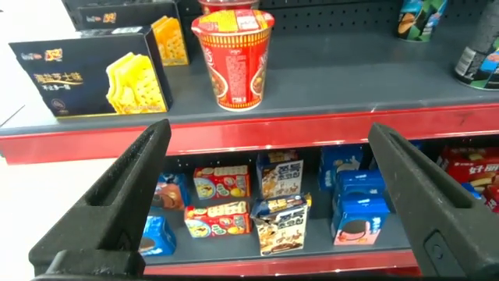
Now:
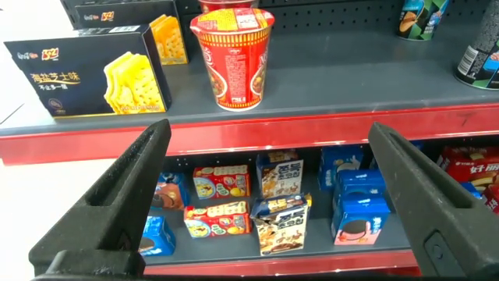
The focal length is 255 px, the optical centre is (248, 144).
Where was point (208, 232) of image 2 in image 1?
[208, 232]
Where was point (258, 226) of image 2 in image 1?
[258, 226]
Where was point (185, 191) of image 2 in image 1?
[185, 191]
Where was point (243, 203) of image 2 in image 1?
[243, 203]
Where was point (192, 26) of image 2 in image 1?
[193, 28]
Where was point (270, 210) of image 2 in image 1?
[270, 210]
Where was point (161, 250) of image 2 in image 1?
[161, 250]
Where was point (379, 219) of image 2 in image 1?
[378, 219]
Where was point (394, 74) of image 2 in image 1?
[392, 75]
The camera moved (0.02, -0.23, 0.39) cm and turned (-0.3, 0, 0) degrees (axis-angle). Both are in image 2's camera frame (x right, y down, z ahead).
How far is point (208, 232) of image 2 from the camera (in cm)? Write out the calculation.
Match in image 1: (208, 232)
Lens distortion: small
Corrected for the turn = (208, 232) rotated by (0.3, 0, 0) degrees = (208, 231)
Disparity in y = 231 − 232 = -1 px, too small to triangulate
Depth by eye ≈ 62.8 cm
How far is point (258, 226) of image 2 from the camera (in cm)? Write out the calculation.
Match in image 1: (258, 226)
Lens distortion: small
Corrected for the turn = (258, 226) rotated by (0.3, 0, 0) degrees = (258, 225)
Disparity in y = 225 − 226 = -1 px, too small to triangulate
Depth by eye ≈ 52.9 cm
